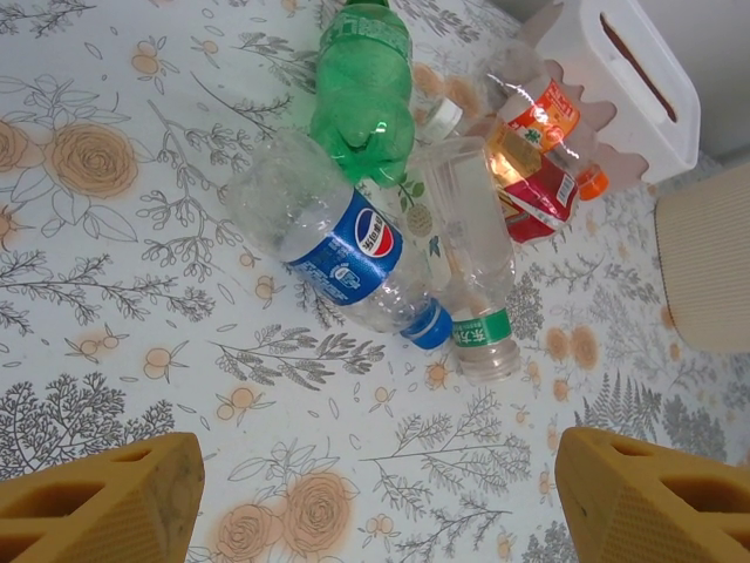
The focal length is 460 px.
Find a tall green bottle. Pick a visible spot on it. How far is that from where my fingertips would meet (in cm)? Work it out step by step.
Where the fingertips would meet: pixel (379, 453), depth ≈ 9.3 cm
Tall green bottle: pixel (365, 95), depth ≈ 25.6 cm
Ahead = object depth − fingertip depth = 25.6 − 9.3 = 16.3 cm
Right of the fingertips ≈ -0.5 cm
Down from the fingertips ≈ -13.8 cm
Total distance = √(ahead² + right² + down²) = √(16.3² + (-0.5)² + (-13.8)²) = 21.4 cm
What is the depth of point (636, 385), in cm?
46.2
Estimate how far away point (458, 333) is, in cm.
31.0
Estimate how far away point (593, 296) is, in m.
0.450
